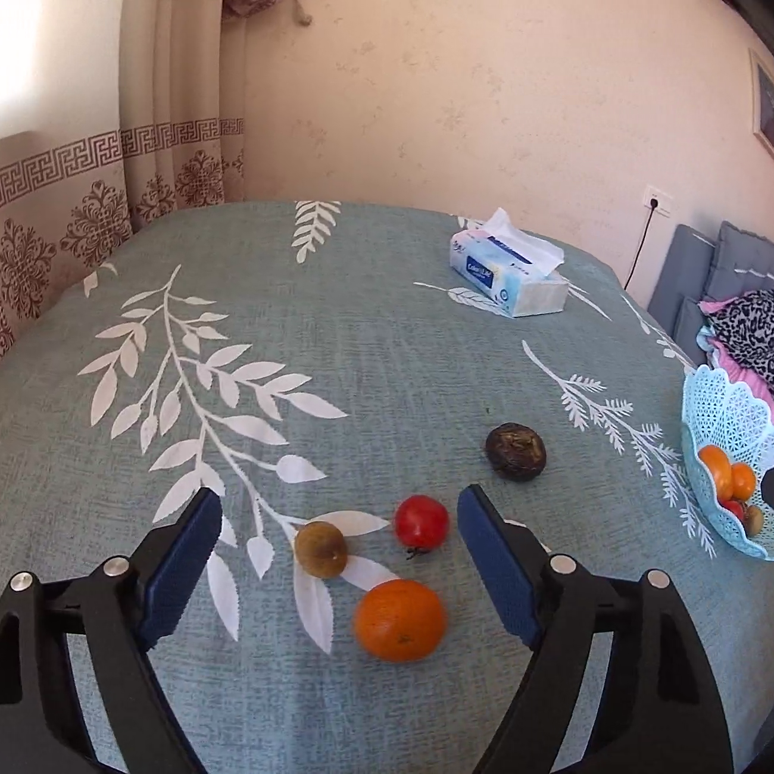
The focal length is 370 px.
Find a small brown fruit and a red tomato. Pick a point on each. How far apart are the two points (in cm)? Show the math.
Small brown fruit: at (321, 548), depth ≈ 15.3 cm
Red tomato: at (421, 521), depth ≈ 16.5 cm
Offset in the image plane ≈ 4.8 cm
Depth offset = 16.5 - 15.3 = 1.2 cm
Distance = sqrt(offset in the image plane^2 + depth offset^2) = sqrt(4.8^2 + 1.2^2) = 4.9 cm
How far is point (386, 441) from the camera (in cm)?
22.6
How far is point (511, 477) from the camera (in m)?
0.202
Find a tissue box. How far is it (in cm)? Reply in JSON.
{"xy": [507, 278], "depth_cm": 32.8}
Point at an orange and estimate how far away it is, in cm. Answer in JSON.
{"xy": [400, 620], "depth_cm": 12.3}
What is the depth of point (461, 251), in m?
0.385
